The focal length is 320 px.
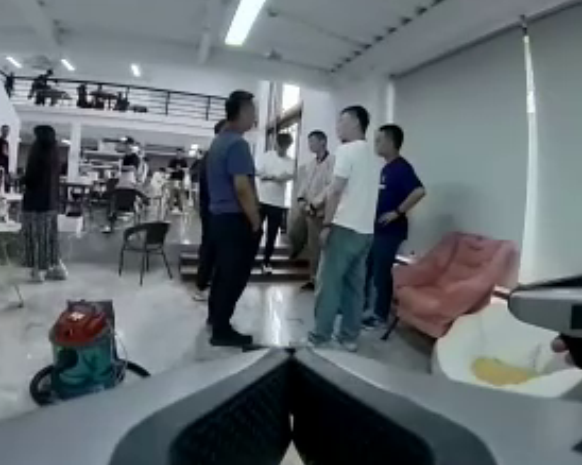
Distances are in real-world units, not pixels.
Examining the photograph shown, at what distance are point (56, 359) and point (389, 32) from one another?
396.3 centimetres

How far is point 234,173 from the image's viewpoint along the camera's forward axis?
1.933 meters

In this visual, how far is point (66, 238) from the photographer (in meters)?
3.628

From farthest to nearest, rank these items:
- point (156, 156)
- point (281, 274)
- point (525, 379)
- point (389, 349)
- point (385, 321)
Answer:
1. point (156, 156)
2. point (281, 274)
3. point (385, 321)
4. point (389, 349)
5. point (525, 379)

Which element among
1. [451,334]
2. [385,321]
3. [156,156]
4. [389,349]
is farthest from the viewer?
[156,156]

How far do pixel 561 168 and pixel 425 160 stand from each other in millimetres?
1393

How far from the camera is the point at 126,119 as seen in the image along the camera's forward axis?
4597mm

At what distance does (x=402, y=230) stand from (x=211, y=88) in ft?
13.729

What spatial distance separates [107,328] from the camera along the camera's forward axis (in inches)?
57.69

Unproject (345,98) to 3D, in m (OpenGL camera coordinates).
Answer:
(0.754, 1.833, -4.130)

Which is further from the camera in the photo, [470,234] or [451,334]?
[470,234]

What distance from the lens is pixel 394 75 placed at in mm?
3438

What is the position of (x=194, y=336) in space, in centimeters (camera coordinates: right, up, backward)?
(-70.6, -77.8, -229.0)

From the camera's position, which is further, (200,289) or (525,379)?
(200,289)

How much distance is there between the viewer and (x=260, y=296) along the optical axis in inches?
130.18

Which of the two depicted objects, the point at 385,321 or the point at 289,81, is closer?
the point at 385,321

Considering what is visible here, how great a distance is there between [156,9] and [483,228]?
3.770m

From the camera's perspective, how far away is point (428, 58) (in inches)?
112.38

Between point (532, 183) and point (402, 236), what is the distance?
3.471ft

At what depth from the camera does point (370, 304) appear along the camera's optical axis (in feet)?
9.178

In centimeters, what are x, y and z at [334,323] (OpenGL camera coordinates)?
(30.7, -65.2, -225.4)

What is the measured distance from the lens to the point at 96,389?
138.8 cm

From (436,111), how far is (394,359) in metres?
2.332
